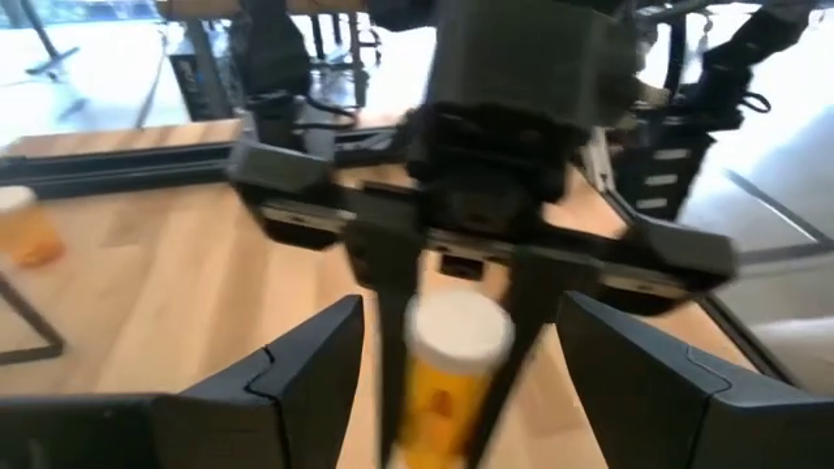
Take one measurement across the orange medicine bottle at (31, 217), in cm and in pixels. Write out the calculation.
Physical span ≈ 7.4 cm
Opposite edges: (31, 190), (31, 266)
Span in pixels = 266 - 190 = 76 px
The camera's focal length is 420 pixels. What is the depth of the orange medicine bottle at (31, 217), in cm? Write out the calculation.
Depth = focal length * physical span / span in pixels = 420 * 7.4 / 76 = 40.9 cm
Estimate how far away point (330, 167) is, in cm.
14.9
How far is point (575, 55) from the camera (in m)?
0.11
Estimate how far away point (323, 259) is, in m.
0.40
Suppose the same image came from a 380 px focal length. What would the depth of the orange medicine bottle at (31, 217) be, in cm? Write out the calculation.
Depth = focal length * physical span / span in pixels = 380 * 7.4 / 76 = 37.0 cm
